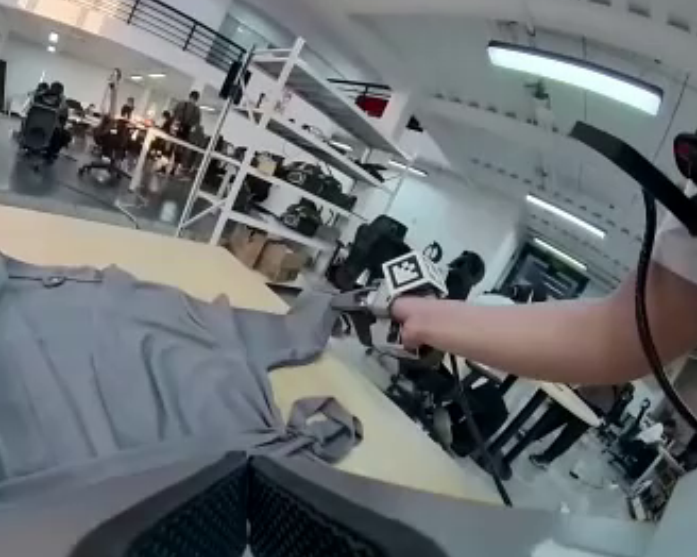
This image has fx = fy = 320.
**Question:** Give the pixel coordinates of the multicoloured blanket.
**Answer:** This image doesn't seem to have a multicoloured blanket in it.

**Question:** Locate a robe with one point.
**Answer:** [58, 381]

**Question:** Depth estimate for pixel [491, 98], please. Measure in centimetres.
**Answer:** 345 cm

